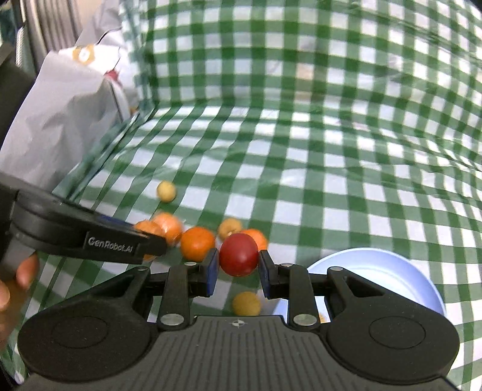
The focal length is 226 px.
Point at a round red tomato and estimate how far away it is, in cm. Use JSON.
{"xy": [238, 254], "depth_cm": 13.5}
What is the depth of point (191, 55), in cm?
38.8
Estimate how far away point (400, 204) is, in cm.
25.9
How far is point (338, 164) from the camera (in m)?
0.319
